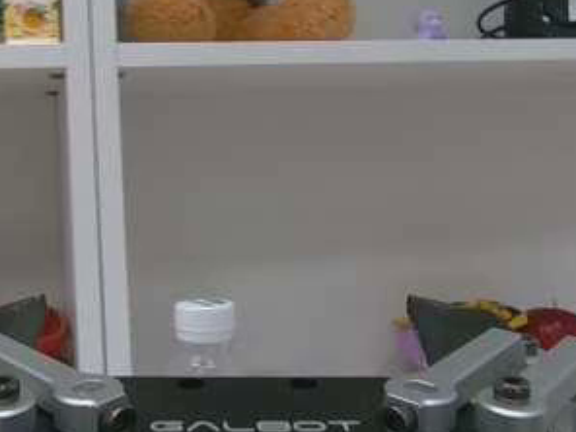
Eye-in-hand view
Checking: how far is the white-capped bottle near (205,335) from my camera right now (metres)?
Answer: 0.408 m.
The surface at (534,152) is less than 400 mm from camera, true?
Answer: No.
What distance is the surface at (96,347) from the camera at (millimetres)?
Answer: 555 mm.
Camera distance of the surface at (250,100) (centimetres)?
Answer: 83.0 cm.
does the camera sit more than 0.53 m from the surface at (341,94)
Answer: Yes.
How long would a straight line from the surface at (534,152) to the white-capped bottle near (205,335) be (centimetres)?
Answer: 65.5 cm.
